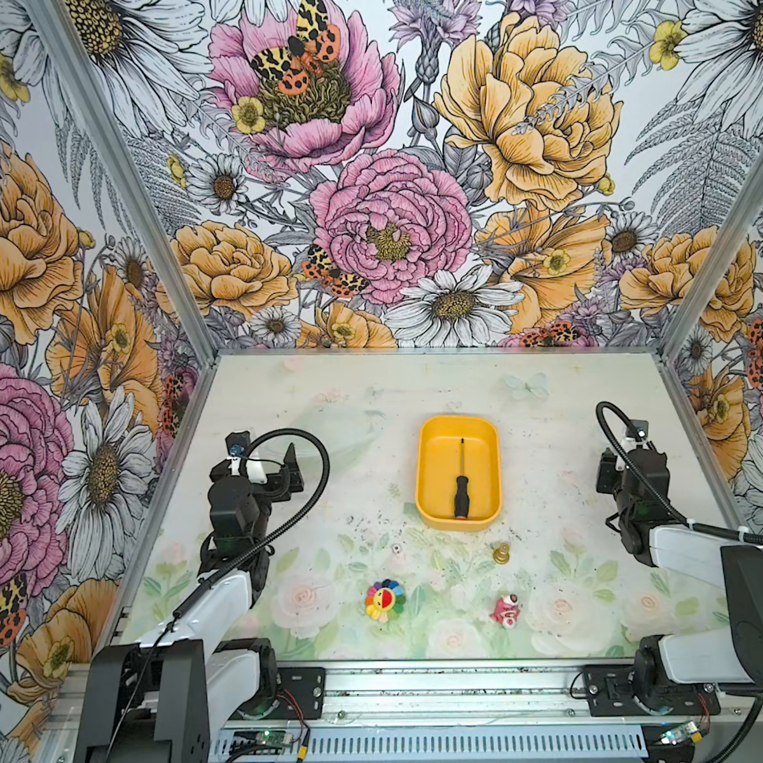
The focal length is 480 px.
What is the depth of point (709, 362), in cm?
111.4
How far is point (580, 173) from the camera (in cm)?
93.5
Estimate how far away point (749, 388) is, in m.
0.98
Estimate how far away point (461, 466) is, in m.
1.01
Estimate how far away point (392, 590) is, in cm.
84.3
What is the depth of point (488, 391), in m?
1.16
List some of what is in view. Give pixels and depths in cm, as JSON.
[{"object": "rainbow flower toy", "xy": [385, 599], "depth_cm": 82.9}, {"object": "pink strawberry bear toy", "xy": [507, 611], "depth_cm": 79.4}]
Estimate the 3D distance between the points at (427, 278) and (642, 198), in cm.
47.0
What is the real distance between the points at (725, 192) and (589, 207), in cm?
26.3
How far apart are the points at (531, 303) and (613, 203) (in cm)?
28.2
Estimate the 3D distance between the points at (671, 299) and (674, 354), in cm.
16.6
